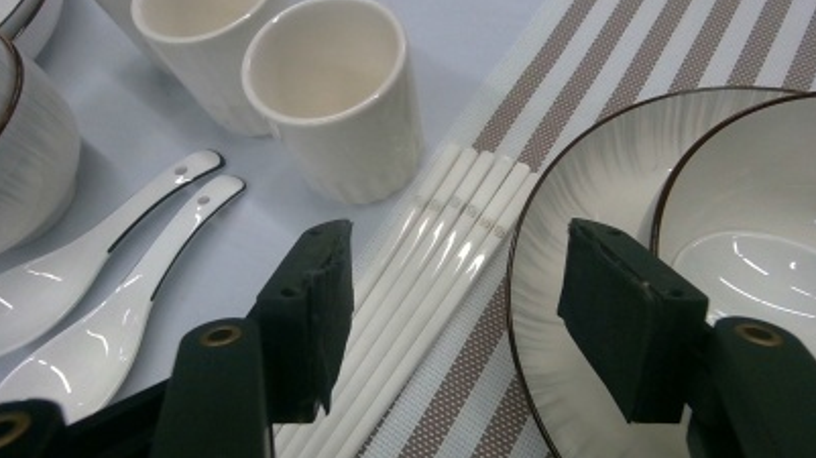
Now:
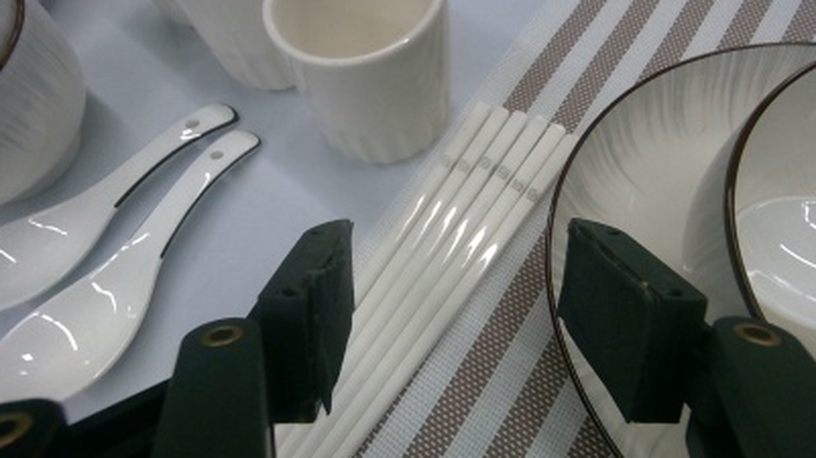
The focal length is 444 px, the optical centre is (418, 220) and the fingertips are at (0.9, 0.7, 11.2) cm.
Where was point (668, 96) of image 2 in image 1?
[623, 136]
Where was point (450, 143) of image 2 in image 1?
[423, 183]
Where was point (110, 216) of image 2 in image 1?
[104, 261]
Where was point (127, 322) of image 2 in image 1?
[118, 364]
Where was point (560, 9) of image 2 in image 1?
[526, 51]
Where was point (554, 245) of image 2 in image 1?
[514, 283]
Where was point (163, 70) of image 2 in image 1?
[154, 117]
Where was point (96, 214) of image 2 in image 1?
[90, 260]
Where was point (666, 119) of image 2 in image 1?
[620, 156]
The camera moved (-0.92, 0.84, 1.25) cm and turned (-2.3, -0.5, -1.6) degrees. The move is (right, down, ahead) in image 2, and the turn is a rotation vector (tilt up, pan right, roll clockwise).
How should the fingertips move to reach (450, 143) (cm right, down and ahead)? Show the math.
Match in image 1: (423, 183)
Lens distortion: small
Without the rotation = (423, 183) rotated by (2.3, 0.5, 1.6) degrees = (428, 165)
Shift in x = 428 - 450 = -22 px
Pixels from centre = 428 - 418 = 10 px
Depth = (focal length * move right - pixels from centre * move ahead) / shift = (444 * (-0.92) - 10 * 1.25) / (-22) = (-408.48 - 12.5) / (-22) = -420.98 / (-22) = 19.1 cm
Right of the camera = (x - centre x) * depth / focal length = (450 - 418) * 19.1 / 444 = 1.4 cm
Down from the camera = (y - centre y) * depth / focal length = (143 - 220) * 19.1 / 444 = -3.3 cm
From the fingertips = (right, down, depth) - fingertips = (1.4, -3.3, 19.1) - (0.9, 0.7, 11.2) = (0.5, -4.0, 7.9) cm
Is that point where the fingertips would close? no
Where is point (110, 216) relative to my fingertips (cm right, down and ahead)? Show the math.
Match in image 1: (104, 261)
Lens distortion: small
Without the rotation = (104, 261) rotated by (2.3, 0.5, 1.6) degrees = (110, 234)
Shift in y = 234 - 216 = 18 px
Pixels from centre = 234 - 220 = 14 px
Depth = (focal length * move down - pixels from centre * move ahead) / shift = (444 * 0.84 - 14 * 1.25) / 18 = (372.96 - 17.5) / 18 = 355.46 / 18 = 19.7 cm
Right of the camera ~ -13.8 cm
Down from the camera ~ -0.2 cm
From the fingertips = (right, down, depth) - fingertips = (-13.8, -0.2, 19.7) - (0.9, 0.7, 11.2) = (-14.7, -0.9, 8.5) cm
Is that point where the fingertips would close? no
